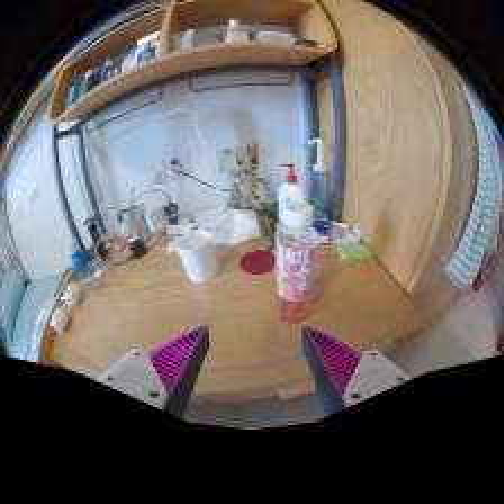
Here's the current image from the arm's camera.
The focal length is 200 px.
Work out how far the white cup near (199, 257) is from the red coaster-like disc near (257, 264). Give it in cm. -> Looks like 13.8 cm.
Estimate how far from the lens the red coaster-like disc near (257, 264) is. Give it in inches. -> Close to 17.7 in.
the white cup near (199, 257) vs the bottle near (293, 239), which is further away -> My answer is the white cup.
